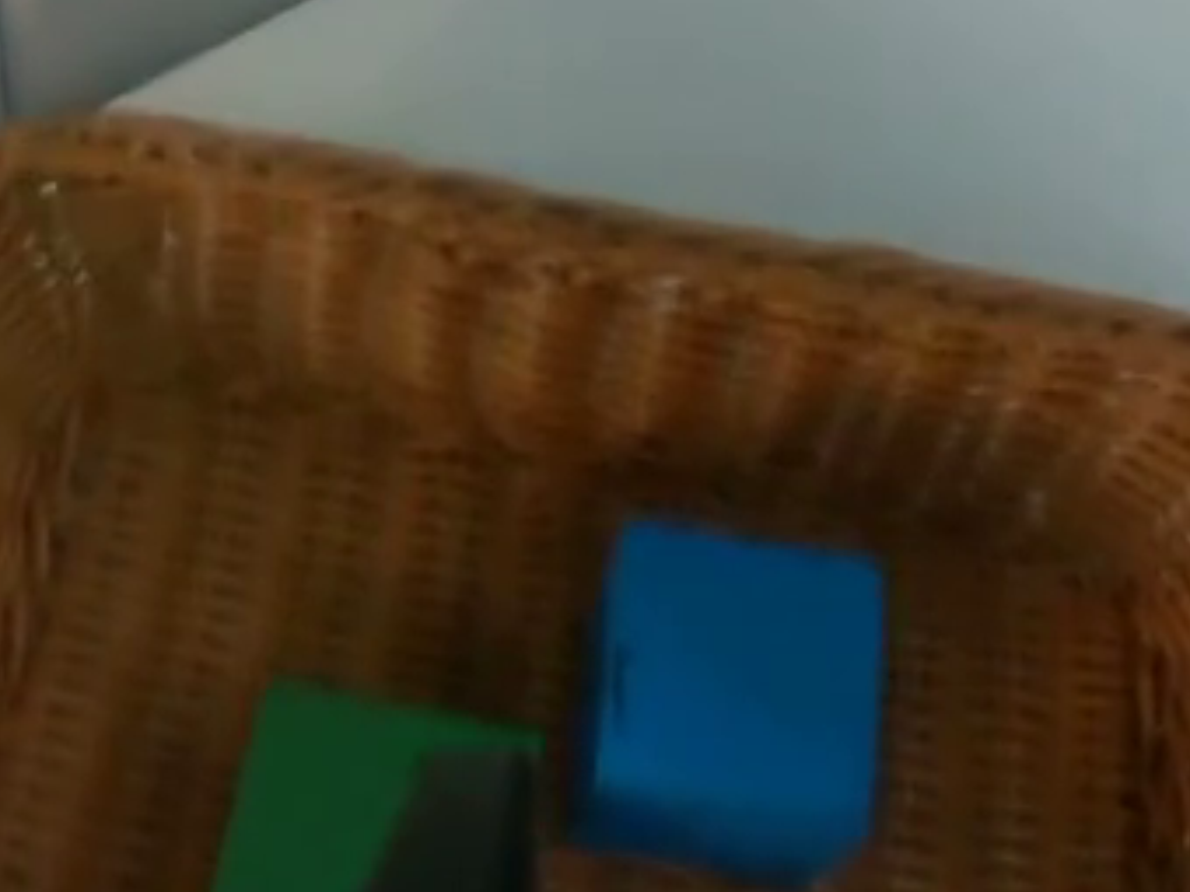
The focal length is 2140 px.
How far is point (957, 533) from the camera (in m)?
0.458
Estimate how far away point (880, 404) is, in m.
0.442
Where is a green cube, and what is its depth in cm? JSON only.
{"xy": [330, 767], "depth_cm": 36.6}
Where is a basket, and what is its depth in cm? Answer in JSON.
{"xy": [204, 411], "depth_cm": 45.0}
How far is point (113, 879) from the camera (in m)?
0.402
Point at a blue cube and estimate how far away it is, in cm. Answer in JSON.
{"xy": [726, 743], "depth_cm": 37.6}
